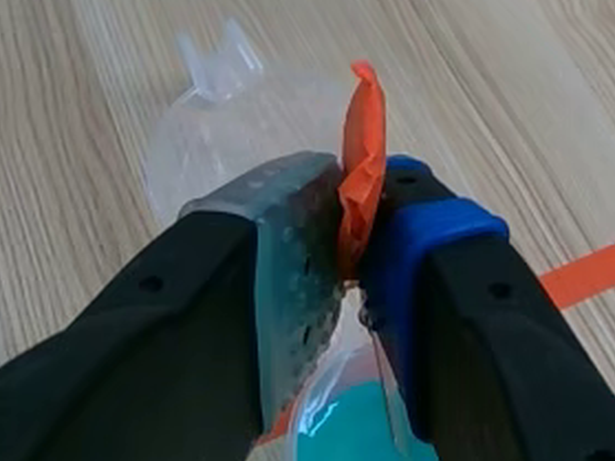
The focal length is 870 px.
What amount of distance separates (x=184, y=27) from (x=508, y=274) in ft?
1.402

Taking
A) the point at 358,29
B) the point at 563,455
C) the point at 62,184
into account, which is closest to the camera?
the point at 563,455

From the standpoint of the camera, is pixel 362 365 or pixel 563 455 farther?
pixel 362 365

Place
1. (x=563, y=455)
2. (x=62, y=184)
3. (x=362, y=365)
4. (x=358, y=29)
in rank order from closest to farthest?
(x=563, y=455), (x=362, y=365), (x=62, y=184), (x=358, y=29)

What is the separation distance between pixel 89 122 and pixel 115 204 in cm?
5.1

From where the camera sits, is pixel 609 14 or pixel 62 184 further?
pixel 609 14

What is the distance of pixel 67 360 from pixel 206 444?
0.025 meters

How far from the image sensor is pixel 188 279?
9.3cm

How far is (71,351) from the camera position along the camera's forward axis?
0.081 m

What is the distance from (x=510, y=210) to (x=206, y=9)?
20.8 cm

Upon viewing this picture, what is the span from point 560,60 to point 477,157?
84 mm

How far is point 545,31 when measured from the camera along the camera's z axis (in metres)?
0.487

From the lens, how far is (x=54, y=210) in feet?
1.477

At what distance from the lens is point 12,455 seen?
0.069 meters

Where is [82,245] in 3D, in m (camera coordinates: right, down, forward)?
(-0.108, 0.007, 0.442)

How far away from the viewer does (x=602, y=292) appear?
16.61 inches

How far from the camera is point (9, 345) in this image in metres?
0.422

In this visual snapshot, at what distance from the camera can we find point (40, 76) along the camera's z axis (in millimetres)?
483

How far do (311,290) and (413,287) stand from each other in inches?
0.85

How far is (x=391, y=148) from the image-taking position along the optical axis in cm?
45.9

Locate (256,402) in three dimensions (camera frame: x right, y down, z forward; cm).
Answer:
(-0.6, 2.1, 11.2)

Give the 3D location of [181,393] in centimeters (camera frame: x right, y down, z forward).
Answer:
(-1.2, 1.6, 9.1)
